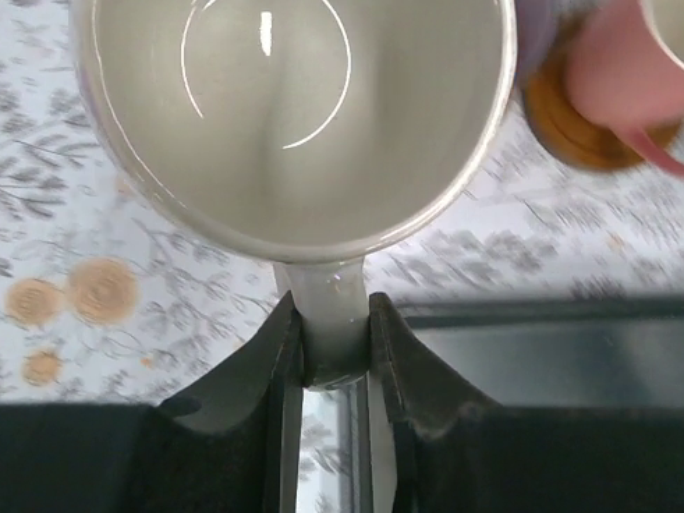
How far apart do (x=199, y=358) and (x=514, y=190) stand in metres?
0.220

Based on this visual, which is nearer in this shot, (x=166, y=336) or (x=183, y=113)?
(x=183, y=113)

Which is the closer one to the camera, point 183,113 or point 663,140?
point 183,113

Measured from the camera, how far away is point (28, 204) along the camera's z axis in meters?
0.322

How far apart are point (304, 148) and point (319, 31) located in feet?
0.095

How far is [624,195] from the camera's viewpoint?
1.132 ft

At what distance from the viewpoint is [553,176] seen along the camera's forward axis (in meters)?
0.343

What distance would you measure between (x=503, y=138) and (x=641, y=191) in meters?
0.097

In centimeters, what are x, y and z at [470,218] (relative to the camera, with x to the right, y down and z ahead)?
(8.0, -2.4, 33.8)

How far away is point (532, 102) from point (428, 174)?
0.840ft

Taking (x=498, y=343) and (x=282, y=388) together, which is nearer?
(x=282, y=388)

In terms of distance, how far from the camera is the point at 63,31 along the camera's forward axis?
12.95 inches

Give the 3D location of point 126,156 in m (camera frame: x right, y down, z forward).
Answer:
(-0.037, -0.017, 0.093)

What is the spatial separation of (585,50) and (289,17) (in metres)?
0.235

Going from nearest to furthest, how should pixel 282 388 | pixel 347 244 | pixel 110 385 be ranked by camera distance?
1. pixel 282 388
2. pixel 347 244
3. pixel 110 385

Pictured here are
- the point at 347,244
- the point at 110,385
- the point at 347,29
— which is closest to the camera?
the point at 347,244

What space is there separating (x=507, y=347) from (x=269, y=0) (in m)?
0.266

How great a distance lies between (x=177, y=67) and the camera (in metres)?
0.122

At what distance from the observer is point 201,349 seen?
1.062 ft

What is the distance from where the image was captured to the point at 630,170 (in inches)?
13.50

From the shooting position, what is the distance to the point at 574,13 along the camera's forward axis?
34.7 centimetres

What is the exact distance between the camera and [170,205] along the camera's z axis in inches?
3.82

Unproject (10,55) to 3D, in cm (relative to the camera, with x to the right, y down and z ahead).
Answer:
(-20.3, -12.3, 32.6)
